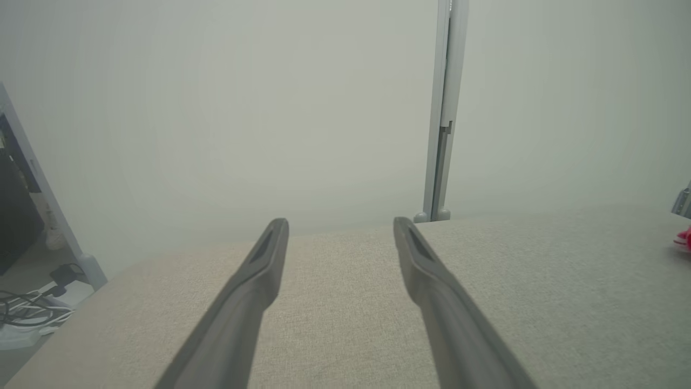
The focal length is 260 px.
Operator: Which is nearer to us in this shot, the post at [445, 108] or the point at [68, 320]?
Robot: Closer: the point at [68, 320]
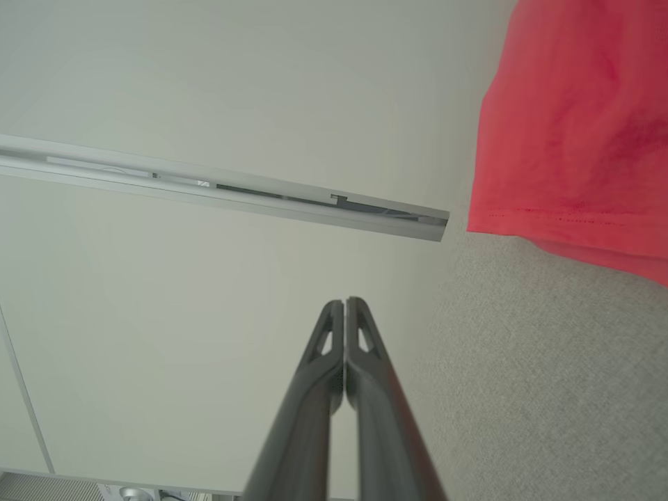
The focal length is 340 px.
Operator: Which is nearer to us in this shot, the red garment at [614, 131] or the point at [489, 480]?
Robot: Closer: the red garment at [614, 131]
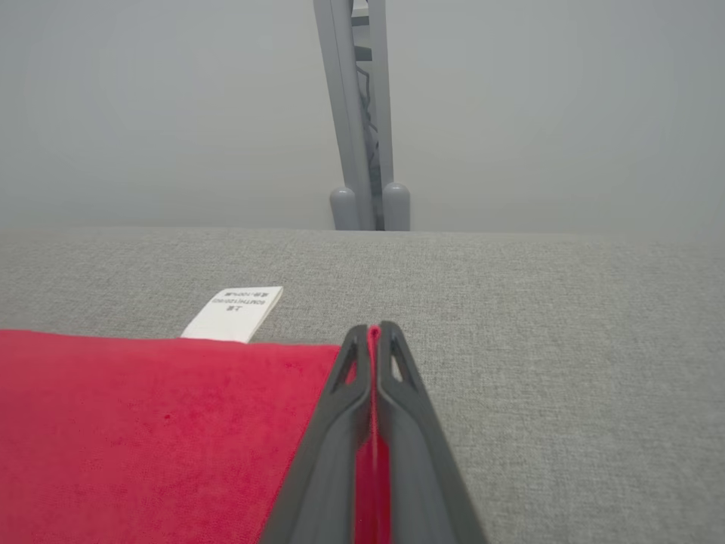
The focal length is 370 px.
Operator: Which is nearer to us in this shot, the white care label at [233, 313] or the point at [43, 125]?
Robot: Closer: the white care label at [233, 313]
